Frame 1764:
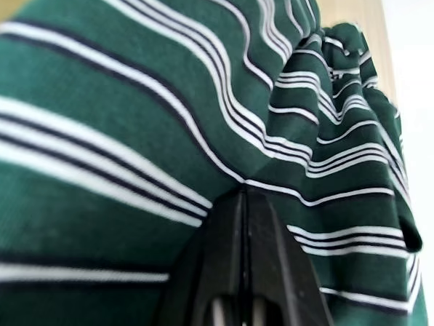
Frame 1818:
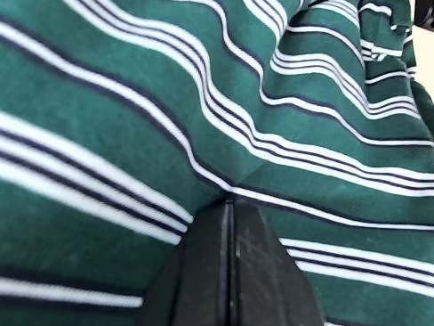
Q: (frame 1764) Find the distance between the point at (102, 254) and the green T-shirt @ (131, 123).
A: about 4.3 cm
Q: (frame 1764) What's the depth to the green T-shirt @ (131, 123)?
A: about 7.4 cm
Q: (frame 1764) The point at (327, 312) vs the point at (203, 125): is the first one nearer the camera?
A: yes
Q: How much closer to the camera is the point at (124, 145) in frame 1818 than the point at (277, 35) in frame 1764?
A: 4.6 cm
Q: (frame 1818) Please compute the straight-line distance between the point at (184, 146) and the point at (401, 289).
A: about 8.9 cm
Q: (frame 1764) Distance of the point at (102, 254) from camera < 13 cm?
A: yes
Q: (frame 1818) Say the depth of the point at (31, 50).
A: about 7.1 cm
